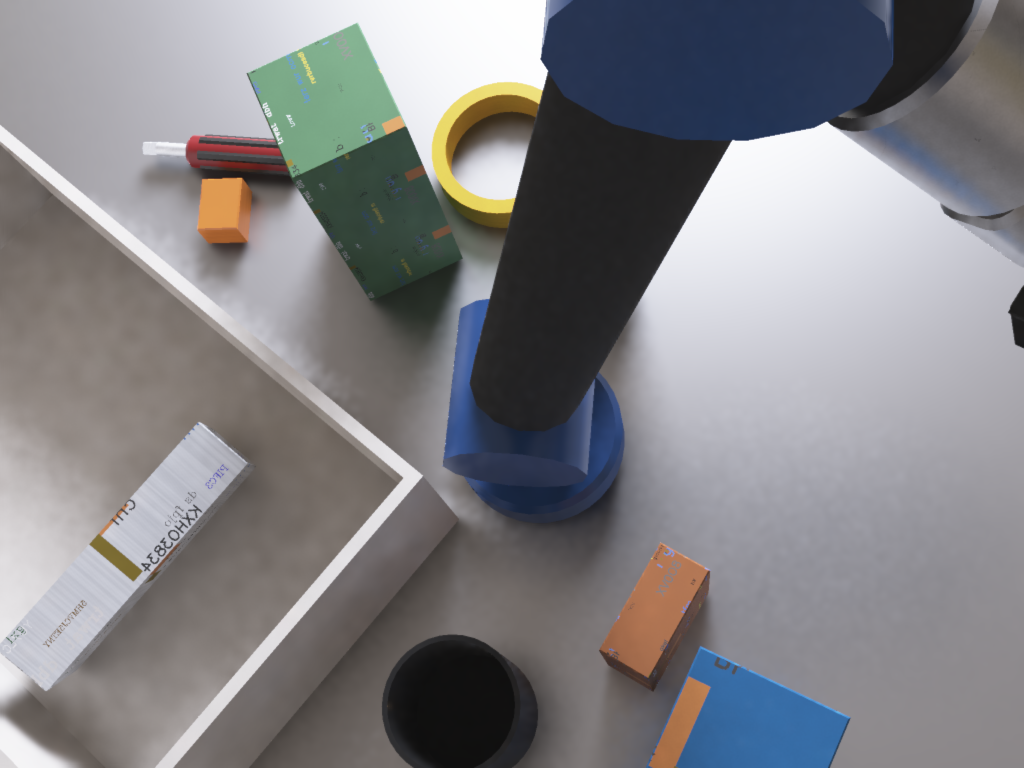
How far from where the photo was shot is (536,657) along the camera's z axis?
814 millimetres

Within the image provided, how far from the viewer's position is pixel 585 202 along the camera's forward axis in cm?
43.0

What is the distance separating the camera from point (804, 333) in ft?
2.794

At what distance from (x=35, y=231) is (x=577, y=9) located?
2.395 ft

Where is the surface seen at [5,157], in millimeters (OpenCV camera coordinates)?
(-330, -147, 884)

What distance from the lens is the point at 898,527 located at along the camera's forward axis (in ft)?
2.656

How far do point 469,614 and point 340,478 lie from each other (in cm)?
12.0

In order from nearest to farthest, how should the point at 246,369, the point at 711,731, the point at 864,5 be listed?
the point at 864,5 < the point at 711,731 < the point at 246,369

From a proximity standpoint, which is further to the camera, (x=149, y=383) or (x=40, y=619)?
(x=149, y=383)

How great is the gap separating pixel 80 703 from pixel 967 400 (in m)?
0.575

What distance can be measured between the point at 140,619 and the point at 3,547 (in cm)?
10.7

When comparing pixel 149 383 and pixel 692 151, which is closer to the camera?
pixel 692 151

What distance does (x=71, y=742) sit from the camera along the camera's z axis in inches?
32.22

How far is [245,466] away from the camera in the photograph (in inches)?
30.87

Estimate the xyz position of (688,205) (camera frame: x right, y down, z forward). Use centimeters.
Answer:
(5.7, -5.8, 43.9)

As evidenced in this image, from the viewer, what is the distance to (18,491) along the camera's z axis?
2.901 feet

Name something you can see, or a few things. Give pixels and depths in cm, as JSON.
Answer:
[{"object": "screwdriver", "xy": [225, 154], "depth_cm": 91.5}]

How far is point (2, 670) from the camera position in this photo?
2.760 ft
